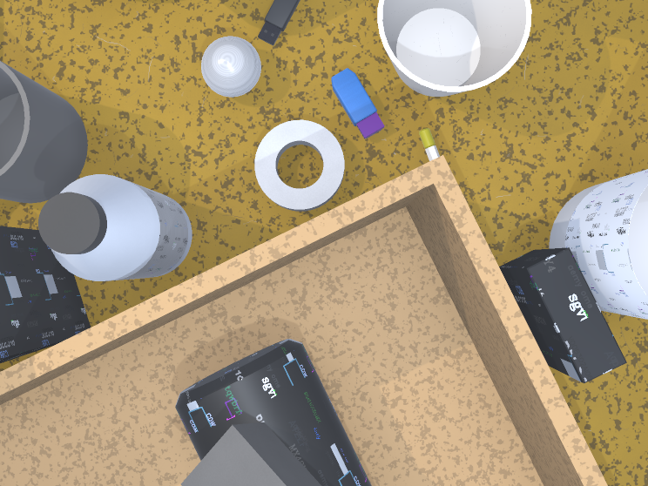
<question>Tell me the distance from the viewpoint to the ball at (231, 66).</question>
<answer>Somewhere near 53.6 cm.</answer>
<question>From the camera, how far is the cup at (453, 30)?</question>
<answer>I'd estimate 56.9 cm.</answer>
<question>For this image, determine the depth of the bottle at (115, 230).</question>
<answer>That's 42.6 cm.</answer>
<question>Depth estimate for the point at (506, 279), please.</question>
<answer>The camera is 55.7 cm from the point at (506, 279).</answer>
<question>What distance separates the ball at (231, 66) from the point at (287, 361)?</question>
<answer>approx 19.2 cm</answer>
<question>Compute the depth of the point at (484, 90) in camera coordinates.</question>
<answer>It's roughly 57.2 cm from the lens.</answer>
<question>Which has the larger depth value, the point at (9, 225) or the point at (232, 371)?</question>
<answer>The point at (9, 225) is deeper.</answer>
